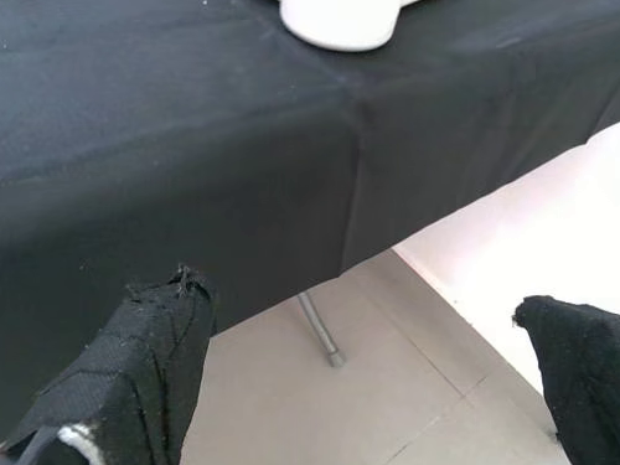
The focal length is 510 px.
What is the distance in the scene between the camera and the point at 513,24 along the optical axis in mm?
319

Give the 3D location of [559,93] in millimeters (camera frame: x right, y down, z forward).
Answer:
(174, -97, 338)

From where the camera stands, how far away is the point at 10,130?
0.203 metres

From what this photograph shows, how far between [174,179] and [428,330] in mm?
792

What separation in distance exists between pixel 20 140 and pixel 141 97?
5.1cm

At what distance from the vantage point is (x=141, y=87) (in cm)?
22.9

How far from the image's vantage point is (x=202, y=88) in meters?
0.234

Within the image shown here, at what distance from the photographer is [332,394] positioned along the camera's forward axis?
2.782 ft

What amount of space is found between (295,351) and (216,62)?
0.697 meters

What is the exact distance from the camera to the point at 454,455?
82.0cm

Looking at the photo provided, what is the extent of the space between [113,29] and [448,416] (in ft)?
2.618

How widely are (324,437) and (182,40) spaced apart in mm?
713

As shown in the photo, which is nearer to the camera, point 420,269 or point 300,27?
point 300,27

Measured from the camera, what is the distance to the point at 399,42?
0.283 meters

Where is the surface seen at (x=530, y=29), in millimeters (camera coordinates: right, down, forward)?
(143, -133, 318)

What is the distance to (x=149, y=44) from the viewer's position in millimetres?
252

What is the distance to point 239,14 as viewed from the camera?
27.9cm

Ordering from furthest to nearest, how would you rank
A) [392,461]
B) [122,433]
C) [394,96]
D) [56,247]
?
[392,461] > [394,96] > [56,247] > [122,433]

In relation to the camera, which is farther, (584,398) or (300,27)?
(300,27)

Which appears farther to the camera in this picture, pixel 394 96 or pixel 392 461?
pixel 392 461

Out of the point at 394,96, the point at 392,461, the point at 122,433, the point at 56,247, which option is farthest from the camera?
the point at 392,461

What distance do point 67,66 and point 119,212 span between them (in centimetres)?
8.1

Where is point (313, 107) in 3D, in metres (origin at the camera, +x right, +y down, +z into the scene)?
(0.002, -0.059, 0.239)
